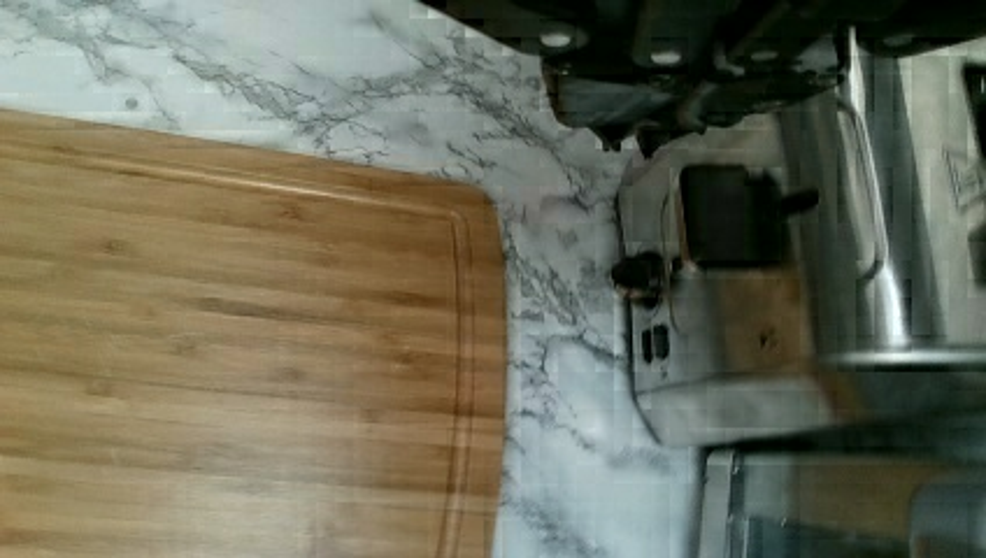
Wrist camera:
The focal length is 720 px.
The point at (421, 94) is 0.000 meters above the work surface.
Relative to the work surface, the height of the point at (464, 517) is 0.017 meters.
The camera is 0.376 meters above the work surface.
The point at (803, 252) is 0.163 meters above the work surface.
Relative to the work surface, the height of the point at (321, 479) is 0.018 meters.
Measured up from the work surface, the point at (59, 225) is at 0.017 meters.
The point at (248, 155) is 0.017 meters above the work surface.
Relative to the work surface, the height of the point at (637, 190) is 0.050 meters.
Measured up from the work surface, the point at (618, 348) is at 0.000 meters.
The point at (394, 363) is 0.018 meters above the work surface.
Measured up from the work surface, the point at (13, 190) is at 0.016 meters.
